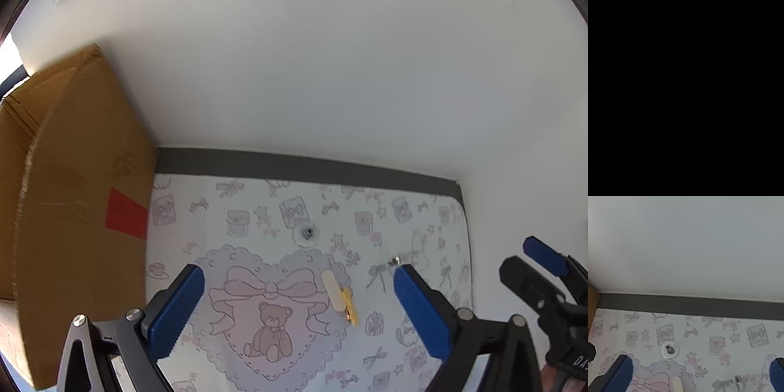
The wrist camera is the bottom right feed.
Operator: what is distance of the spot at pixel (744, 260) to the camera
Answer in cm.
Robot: 27.5cm.
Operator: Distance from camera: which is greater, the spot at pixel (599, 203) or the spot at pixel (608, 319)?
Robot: The spot at pixel (608, 319).
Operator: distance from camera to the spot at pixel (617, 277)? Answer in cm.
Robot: 40.3cm.
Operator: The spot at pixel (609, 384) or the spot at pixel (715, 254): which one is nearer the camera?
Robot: The spot at pixel (609, 384).
